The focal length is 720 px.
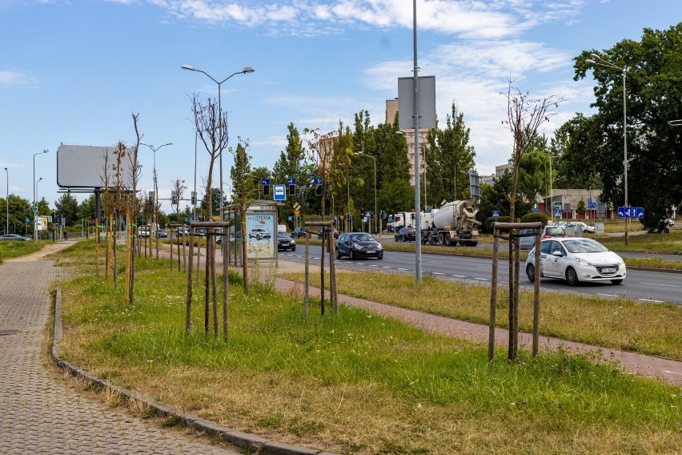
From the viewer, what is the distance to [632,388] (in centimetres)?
679

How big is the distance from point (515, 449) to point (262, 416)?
220 cm

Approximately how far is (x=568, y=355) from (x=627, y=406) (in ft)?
6.23

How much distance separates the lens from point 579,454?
4.88 m

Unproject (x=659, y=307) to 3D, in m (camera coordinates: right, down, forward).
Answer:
(6.39, 1.60, 14.41)

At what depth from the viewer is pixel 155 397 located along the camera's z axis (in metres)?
7.05

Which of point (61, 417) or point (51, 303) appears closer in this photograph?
point (61, 417)

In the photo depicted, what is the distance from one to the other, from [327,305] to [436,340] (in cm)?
379

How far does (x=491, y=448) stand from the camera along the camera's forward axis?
5105 millimetres

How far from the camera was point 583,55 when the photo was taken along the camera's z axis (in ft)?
161

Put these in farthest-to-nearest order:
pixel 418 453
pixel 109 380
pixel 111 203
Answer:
pixel 111 203
pixel 109 380
pixel 418 453

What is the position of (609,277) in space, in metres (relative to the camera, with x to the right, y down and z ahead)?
(7.79, 1.45, 20.81)

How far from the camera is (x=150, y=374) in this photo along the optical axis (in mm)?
7992

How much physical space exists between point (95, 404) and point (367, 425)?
3073 millimetres

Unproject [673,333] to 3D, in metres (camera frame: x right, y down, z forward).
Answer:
(4.99, 1.59, 10.77)

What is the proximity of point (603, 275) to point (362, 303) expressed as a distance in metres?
8.82

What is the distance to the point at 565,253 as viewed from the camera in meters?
21.8

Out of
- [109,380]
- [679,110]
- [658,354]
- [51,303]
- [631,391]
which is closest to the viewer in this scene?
[631,391]

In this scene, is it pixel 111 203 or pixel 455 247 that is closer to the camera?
pixel 111 203

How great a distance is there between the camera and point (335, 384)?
284 inches

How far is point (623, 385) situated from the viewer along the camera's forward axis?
22.5ft

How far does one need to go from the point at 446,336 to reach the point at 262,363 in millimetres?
3202

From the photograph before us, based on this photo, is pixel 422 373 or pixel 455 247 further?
pixel 455 247
